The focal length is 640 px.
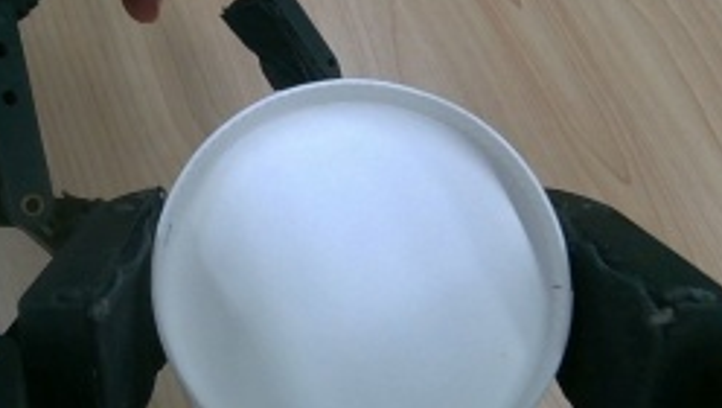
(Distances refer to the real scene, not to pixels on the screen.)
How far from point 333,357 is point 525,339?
25 millimetres

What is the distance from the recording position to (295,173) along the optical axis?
0.087 metres

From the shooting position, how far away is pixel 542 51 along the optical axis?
12.18 inches

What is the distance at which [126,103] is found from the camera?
0.905ft

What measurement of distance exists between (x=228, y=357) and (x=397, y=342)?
0.022 metres

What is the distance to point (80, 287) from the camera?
6.8 cm

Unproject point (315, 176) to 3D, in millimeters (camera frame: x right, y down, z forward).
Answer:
(-6, -4, 87)

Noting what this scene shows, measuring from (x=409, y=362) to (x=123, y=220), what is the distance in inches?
1.69

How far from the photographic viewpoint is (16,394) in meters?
0.059

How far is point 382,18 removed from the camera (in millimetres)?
305

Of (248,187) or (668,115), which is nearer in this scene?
(248,187)

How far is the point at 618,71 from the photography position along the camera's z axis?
1.019ft

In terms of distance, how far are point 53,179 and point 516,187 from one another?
231 mm

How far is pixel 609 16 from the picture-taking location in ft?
1.049

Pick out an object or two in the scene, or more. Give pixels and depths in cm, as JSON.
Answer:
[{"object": "top cup", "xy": [356, 275], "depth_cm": 8.5}]

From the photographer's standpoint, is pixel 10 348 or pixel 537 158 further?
pixel 537 158

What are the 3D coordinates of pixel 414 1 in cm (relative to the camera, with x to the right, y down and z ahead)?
(2.5, -9.8, 31.0)

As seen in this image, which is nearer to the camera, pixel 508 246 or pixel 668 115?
pixel 508 246
